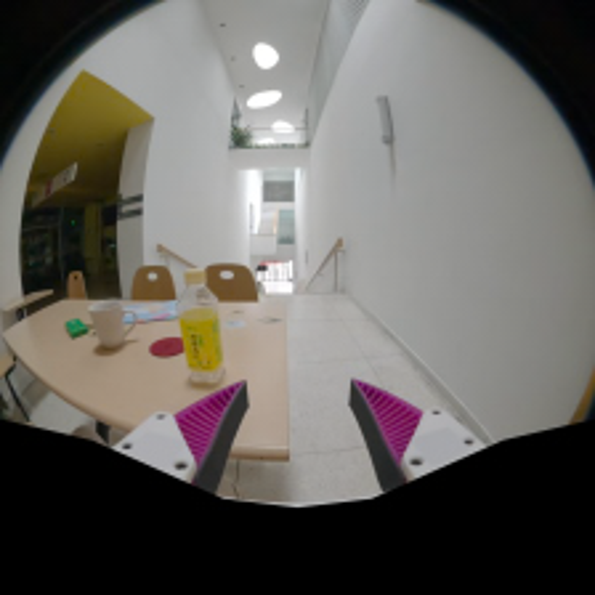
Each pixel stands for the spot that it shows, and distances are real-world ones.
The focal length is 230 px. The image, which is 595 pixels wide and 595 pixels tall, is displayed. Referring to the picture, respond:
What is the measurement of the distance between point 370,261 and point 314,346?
131.0 centimetres

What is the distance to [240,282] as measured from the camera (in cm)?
128.4

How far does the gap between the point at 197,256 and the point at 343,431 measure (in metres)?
5.052

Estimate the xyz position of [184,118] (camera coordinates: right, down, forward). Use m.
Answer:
(-2.385, -3.756, 3.299)

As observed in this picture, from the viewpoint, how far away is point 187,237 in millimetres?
4580

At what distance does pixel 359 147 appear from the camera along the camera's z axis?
8.654 ft

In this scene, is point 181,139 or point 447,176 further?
point 181,139

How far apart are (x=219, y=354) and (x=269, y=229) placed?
6.340 meters

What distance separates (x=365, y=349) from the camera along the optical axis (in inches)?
83.74

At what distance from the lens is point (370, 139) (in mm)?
2286

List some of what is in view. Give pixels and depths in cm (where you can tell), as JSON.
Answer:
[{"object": "clear bottle", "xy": [203, 336]}, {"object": "white wall", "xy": [466, 213], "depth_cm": 110.6}, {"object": "yellow wall", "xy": [94, 147]}, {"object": "light wooden table", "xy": [120, 373], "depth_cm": 30.9}, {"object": "pale tiled floor", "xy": [333, 346], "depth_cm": 222.1}, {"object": "small pale cup", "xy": [112, 333], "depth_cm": 37.7}]

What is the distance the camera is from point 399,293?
2097 mm

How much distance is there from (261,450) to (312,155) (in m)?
7.159

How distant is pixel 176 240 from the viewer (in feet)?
13.939

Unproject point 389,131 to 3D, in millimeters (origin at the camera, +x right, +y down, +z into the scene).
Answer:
(921, -1665, 1760)

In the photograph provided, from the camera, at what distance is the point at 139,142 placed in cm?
267.5

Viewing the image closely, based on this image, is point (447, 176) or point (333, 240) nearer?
point (447, 176)

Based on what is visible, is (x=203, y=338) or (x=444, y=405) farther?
(x=444, y=405)
